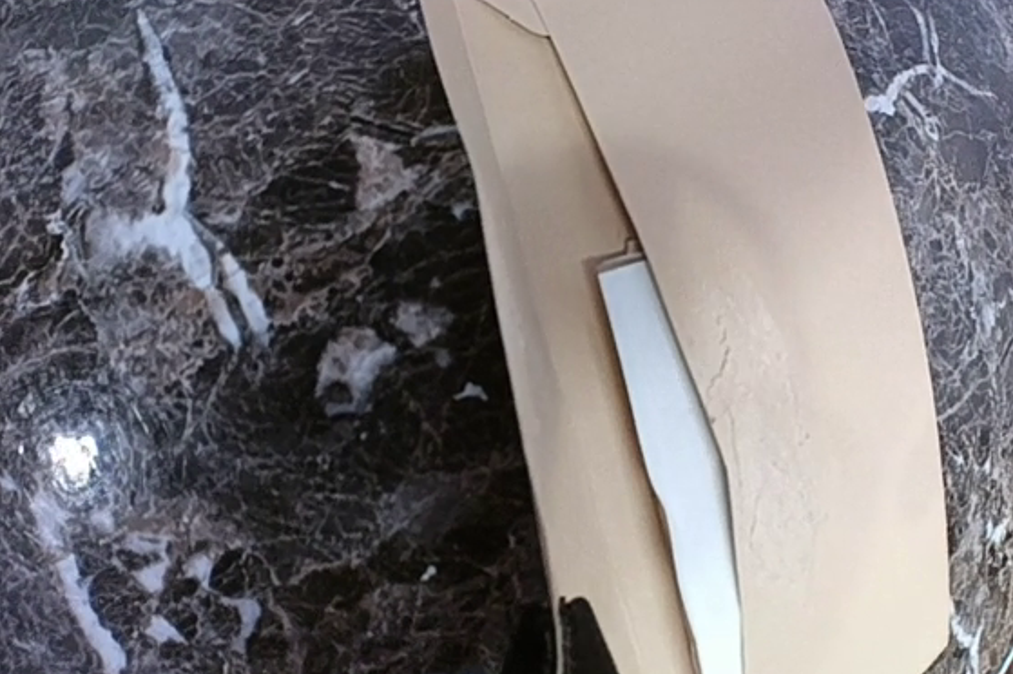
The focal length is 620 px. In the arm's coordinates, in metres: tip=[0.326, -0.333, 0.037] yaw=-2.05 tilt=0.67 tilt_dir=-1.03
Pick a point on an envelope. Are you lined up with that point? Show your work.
Envelope: pixel (671, 118)
Going straight down, the gripper lands at: (516, 585)
Error right in the image ≈ 0.034 m
Error up in the image ≈ 0.097 m
Image right, in the arm's axes = (cos(yaw), sin(yaw)) = (cos(-2.05), sin(-2.05)) = (-0.461, -0.887)
Image up, in the arm's axes = (-sin(yaw), cos(yaw)) = (0.887, -0.461)
Move = error right · image right + error up · image up = 0.034 · (-0.461, -0.887) + 0.097 · (0.887, -0.461) = (0.070, -0.075) m
Goal = tip + move = (0.326, -0.333) + (0.070, -0.075) = (0.396, -0.408) m
Length of the move = √(0.070² + (-0.075)²) = 0.103 m
Lined up (within 0.02 m)? 0.103 ≥ 0.02, so no
